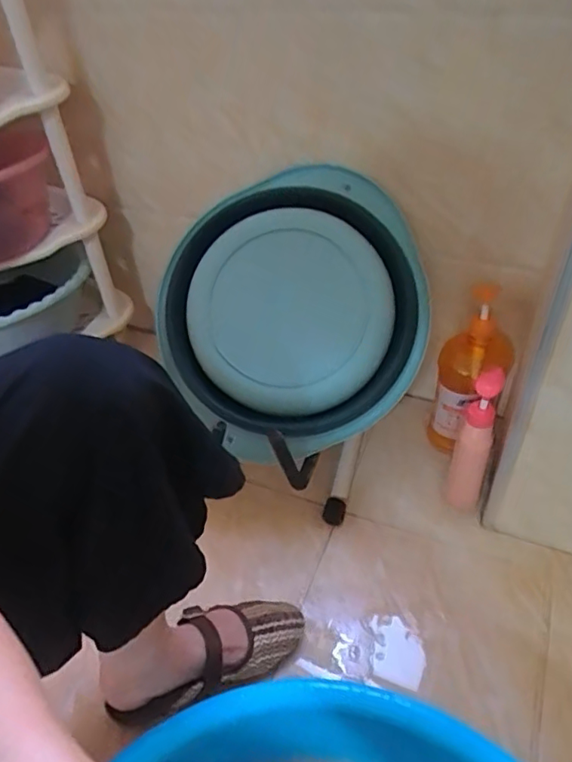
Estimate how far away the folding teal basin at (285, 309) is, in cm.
76.4
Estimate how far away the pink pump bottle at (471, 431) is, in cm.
77.3
